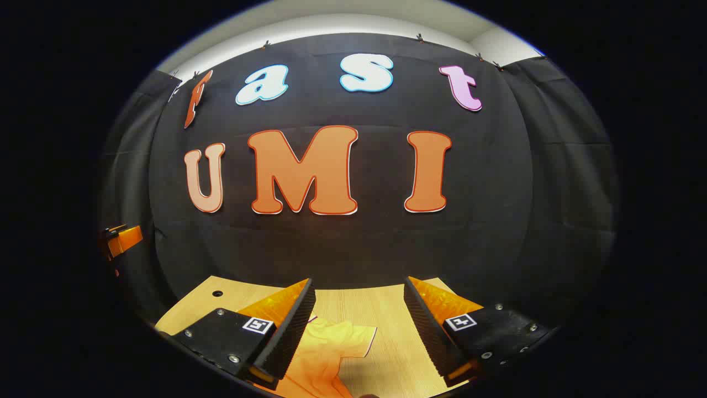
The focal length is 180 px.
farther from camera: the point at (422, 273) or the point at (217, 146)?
point at (422, 273)
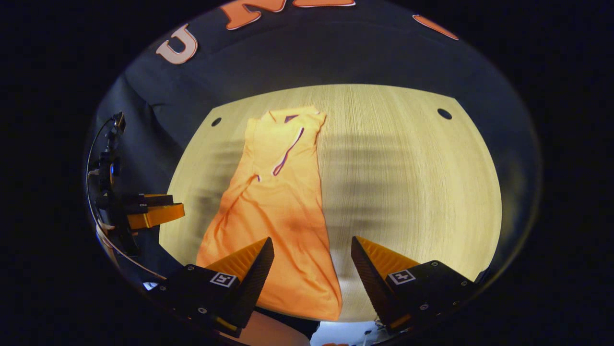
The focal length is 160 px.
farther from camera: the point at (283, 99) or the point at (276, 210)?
point at (283, 99)
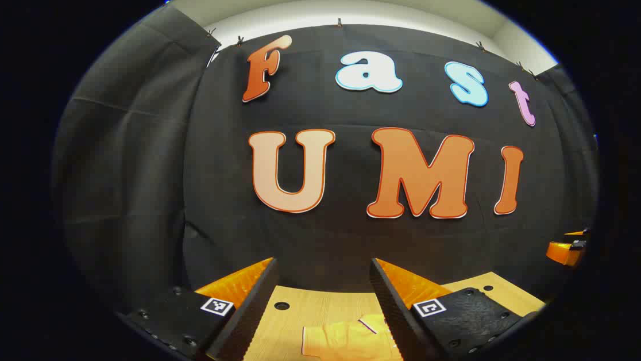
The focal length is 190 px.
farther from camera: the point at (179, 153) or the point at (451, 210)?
point at (179, 153)
